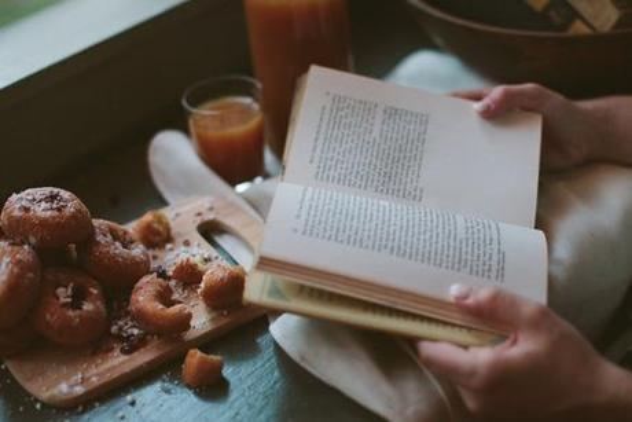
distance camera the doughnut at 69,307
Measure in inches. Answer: About 32.5 inches.
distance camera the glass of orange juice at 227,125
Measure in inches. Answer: About 40.3 inches.
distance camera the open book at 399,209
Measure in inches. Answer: About 33.2 inches.
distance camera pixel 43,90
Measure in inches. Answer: About 39.4 inches.
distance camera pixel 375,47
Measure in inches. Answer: About 48.2 inches.
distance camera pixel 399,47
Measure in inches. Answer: About 48.0 inches.
